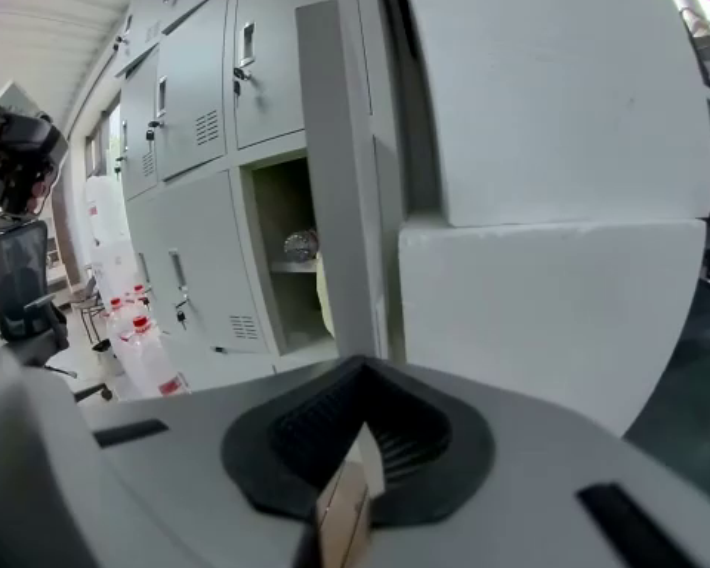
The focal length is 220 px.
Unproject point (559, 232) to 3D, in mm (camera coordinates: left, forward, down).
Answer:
(-231, 190, -51)

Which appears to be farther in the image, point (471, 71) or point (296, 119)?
point (296, 119)

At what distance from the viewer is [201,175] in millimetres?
393

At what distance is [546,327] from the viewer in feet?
0.772

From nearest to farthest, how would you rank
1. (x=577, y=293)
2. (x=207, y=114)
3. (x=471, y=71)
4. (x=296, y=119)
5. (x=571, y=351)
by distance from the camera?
(x=471, y=71) → (x=577, y=293) → (x=571, y=351) → (x=296, y=119) → (x=207, y=114)

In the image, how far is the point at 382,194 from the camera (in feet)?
1.002

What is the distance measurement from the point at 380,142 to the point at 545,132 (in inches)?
8.49

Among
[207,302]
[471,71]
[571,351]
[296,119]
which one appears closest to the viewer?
[471,71]

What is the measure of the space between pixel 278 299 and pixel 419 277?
36.2cm

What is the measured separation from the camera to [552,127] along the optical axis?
16.1cm

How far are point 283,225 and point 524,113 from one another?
49.2cm

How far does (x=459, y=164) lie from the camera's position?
217mm

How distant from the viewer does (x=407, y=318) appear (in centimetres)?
28.9

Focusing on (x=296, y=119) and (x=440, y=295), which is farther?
(x=296, y=119)

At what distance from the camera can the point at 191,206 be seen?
1.377ft

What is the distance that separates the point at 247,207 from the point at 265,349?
0.326m

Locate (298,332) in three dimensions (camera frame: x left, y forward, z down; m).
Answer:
(0.149, 0.583, 0.127)

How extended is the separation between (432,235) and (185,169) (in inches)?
21.16

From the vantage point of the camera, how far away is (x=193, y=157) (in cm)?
38.2

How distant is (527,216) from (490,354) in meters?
0.187

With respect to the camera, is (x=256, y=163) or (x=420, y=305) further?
(x=256, y=163)

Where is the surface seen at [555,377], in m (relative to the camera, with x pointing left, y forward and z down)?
(-0.295, 0.257, 0.154)

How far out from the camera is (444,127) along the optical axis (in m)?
0.204
